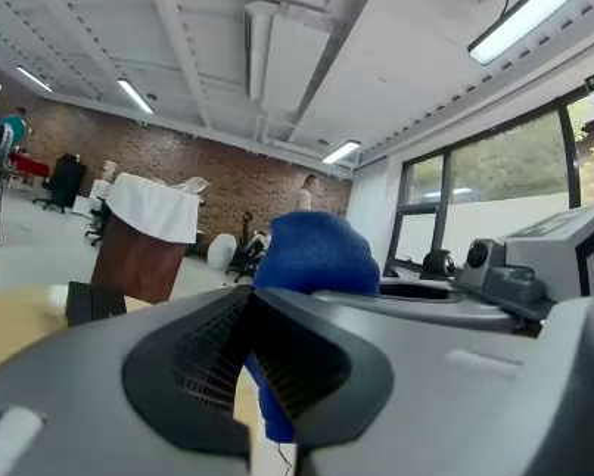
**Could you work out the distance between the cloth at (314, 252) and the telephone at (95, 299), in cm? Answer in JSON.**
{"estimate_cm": 46.7}

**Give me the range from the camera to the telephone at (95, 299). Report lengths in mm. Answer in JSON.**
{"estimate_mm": 337}

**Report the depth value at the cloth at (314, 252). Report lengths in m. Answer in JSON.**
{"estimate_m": 0.130}

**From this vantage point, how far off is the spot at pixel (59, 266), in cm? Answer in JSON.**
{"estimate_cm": 158.7}

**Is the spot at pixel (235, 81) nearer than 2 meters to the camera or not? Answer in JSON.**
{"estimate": false}

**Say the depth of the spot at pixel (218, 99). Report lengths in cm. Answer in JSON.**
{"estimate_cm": 314.5}

